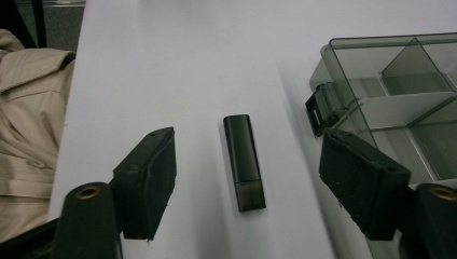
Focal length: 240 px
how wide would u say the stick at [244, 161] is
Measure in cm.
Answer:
1.6
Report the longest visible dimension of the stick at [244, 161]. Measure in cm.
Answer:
6.0
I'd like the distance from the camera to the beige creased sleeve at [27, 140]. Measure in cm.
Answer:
21.9
